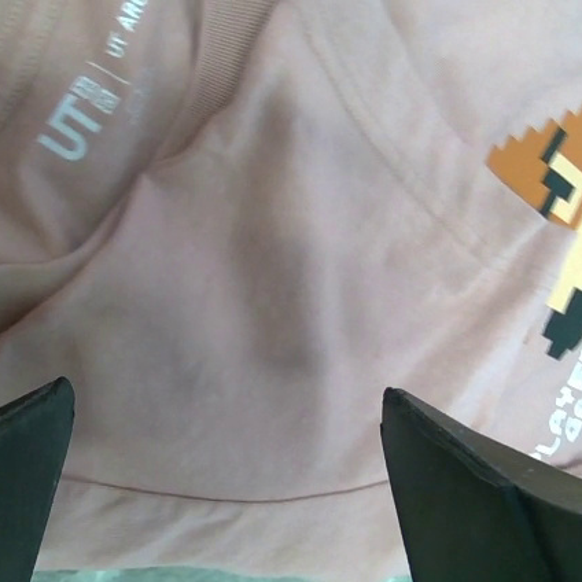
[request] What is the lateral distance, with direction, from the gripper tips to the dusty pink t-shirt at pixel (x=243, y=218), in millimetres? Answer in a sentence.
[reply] The off-center distance of the dusty pink t-shirt at pixel (x=243, y=218) from the gripper centerline is 4 mm right.
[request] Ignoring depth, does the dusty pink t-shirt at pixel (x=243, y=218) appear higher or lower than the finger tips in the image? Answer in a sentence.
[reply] The dusty pink t-shirt at pixel (x=243, y=218) is higher in the image.
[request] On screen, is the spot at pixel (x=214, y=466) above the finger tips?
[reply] No.
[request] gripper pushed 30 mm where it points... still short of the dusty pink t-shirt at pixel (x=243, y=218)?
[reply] yes
